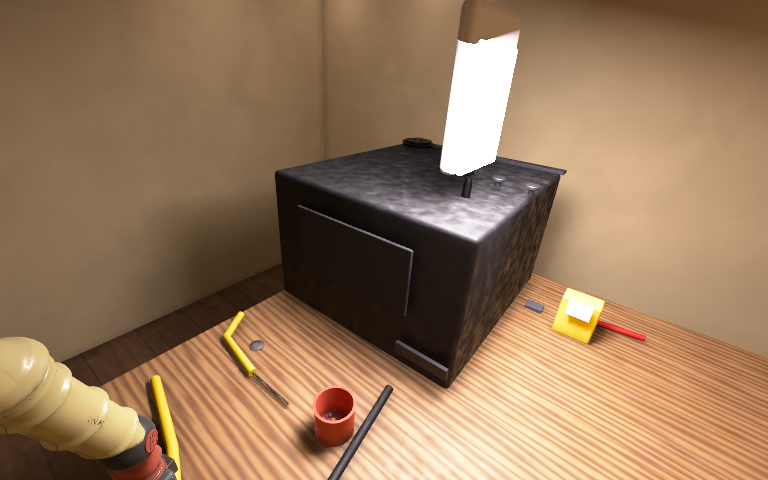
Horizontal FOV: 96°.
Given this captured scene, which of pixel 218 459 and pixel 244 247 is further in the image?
pixel 244 247

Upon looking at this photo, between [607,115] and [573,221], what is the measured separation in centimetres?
58.2

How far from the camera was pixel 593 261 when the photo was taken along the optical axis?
6.564ft

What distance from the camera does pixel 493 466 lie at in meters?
0.858

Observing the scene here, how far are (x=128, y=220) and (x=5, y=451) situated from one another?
1.171m

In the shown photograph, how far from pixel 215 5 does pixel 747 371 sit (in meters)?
3.015

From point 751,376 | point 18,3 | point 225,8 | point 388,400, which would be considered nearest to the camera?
point 388,400

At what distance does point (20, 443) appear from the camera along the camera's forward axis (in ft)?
5.112

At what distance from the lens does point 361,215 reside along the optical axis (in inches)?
40.27

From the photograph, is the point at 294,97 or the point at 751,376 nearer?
the point at 751,376

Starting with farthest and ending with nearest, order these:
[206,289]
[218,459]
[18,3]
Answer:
[206,289]
[18,3]
[218,459]

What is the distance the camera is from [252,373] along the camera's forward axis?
1047 mm

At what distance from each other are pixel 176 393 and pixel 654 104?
224.1 centimetres

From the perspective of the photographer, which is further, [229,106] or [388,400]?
[229,106]

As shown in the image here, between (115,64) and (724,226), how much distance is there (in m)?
3.061

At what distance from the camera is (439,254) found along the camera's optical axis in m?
0.896

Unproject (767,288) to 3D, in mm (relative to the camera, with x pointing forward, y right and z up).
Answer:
(1586, 1764, -223)

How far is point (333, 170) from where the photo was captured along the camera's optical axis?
4.140 feet

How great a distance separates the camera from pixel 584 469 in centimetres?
86.6

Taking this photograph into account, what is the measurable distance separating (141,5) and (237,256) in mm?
1622

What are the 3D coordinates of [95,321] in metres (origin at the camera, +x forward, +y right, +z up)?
(2.044, -1.710, -0.483)

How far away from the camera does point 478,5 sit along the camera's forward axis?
2.442 ft

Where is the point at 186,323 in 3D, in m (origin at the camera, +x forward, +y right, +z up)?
(2.315, -1.326, -0.561)
